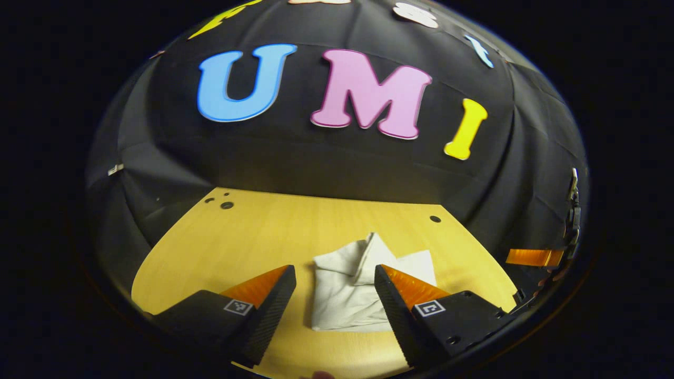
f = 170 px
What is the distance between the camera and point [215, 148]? 47.0 cm.
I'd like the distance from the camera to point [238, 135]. 44.3 cm.
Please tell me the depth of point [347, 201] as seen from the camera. 65.7 cm.
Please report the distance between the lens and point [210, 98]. 31.8 cm.
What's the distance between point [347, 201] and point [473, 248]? 55.3 cm.
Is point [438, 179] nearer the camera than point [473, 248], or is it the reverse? Point [473, 248].
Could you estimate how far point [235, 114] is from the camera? 37.1 cm.
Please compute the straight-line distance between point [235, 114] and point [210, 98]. 11.9 cm.
